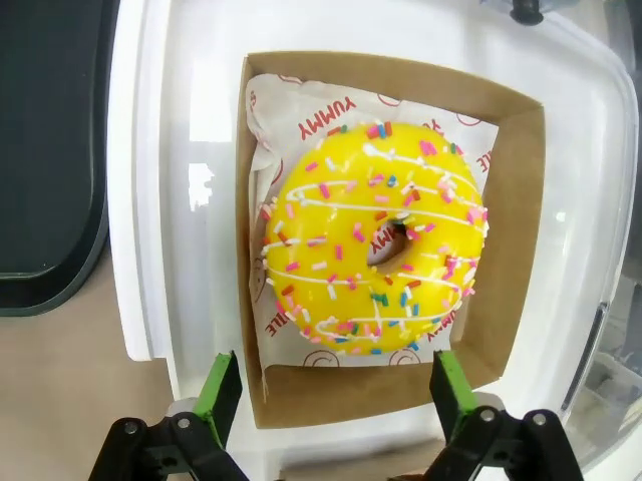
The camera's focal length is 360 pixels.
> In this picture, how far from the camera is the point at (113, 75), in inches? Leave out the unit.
3.9
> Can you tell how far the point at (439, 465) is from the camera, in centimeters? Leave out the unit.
7.6
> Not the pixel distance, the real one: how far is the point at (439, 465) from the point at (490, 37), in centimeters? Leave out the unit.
19.0
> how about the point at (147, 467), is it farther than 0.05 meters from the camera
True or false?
True
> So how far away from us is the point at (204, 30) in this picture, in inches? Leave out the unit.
4.4
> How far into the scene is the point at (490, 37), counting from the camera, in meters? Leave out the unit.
0.152
